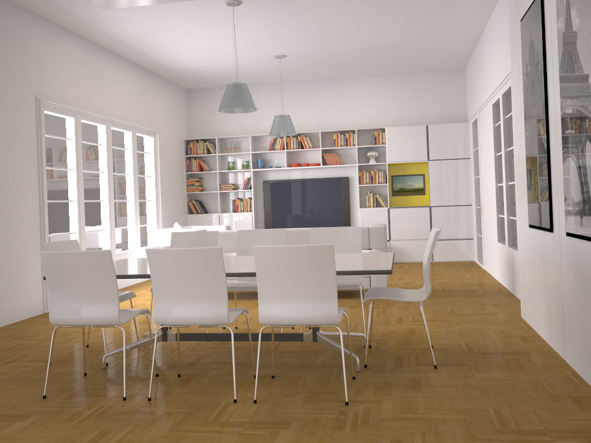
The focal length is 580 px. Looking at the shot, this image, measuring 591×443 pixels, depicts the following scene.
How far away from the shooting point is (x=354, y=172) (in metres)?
10.8

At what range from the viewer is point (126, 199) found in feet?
29.2

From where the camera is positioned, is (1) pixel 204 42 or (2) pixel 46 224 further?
(1) pixel 204 42

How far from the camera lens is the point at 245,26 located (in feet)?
24.4

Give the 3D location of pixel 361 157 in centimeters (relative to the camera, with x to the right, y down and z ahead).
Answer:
(124, -121, 1079)

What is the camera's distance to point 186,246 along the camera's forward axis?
5.55 metres

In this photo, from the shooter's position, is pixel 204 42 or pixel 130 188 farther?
pixel 130 188

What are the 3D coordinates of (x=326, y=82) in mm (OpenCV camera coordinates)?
(604, -2667, 10945)

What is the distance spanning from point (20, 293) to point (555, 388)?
17.7ft

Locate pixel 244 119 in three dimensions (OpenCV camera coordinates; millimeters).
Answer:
(-1002, -2019, 11269)

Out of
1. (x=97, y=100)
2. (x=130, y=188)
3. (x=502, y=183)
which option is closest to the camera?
(x=502, y=183)

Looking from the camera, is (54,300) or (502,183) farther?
(502,183)

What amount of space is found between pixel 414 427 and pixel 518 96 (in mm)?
3373

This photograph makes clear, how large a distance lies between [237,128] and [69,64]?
14.2 ft

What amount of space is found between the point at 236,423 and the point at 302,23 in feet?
18.5

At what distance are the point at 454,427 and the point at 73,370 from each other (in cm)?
277

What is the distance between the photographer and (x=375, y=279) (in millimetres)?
6743

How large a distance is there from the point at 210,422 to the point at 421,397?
122 centimetres

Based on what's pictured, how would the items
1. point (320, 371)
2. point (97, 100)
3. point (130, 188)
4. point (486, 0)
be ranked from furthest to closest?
point (130, 188)
point (97, 100)
point (486, 0)
point (320, 371)

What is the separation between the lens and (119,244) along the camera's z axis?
28.3ft

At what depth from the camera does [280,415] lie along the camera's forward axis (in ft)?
10.5

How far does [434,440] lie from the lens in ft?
9.16

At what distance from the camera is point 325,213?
428 inches
